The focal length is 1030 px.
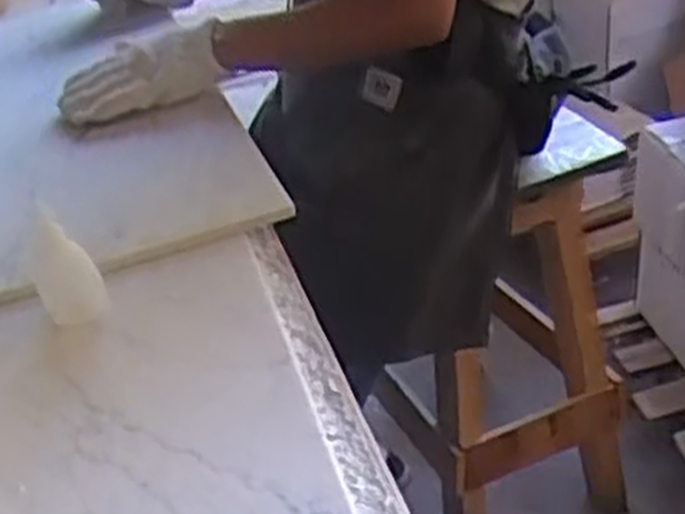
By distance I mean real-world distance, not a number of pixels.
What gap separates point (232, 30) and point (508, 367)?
0.825 meters

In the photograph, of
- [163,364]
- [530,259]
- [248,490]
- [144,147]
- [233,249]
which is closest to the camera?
[248,490]

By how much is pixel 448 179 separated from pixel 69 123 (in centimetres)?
37.6

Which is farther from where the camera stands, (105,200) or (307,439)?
(105,200)

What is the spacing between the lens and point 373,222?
1.093m

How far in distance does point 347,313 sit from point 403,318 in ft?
0.208

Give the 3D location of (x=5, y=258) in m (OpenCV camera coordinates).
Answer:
(-0.261, 0.003, 0.813)

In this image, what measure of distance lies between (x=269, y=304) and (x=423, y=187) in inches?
14.54

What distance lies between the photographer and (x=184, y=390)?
2.217ft

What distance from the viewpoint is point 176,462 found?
622 mm

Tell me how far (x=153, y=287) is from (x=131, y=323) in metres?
0.039

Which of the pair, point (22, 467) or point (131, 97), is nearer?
point (22, 467)

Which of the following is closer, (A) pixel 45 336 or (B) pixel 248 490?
(B) pixel 248 490

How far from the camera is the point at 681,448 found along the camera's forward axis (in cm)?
150.0

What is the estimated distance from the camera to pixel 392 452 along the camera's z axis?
1561mm

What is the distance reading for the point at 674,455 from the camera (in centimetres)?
154.0

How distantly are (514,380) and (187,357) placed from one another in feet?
3.214

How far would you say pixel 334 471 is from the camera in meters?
0.603

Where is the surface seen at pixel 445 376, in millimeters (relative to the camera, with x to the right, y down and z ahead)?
(133, 155, 1314)

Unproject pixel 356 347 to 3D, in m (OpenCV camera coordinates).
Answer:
(0.016, 0.105, 1.178)

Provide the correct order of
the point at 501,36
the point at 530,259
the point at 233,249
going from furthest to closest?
the point at 530,259 > the point at 501,36 > the point at 233,249

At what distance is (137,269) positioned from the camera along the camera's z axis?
780mm

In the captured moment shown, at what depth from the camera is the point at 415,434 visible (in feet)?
4.764
